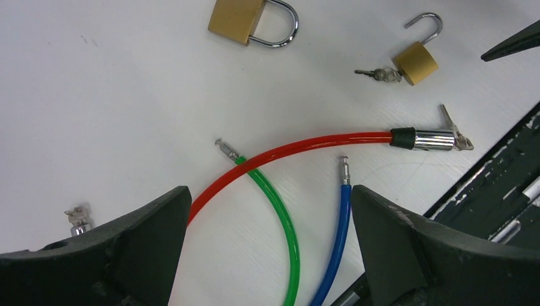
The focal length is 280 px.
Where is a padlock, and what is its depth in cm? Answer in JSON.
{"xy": [237, 14], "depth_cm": 31.0}
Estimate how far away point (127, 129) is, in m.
0.354
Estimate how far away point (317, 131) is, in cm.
32.0
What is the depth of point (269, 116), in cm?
32.7
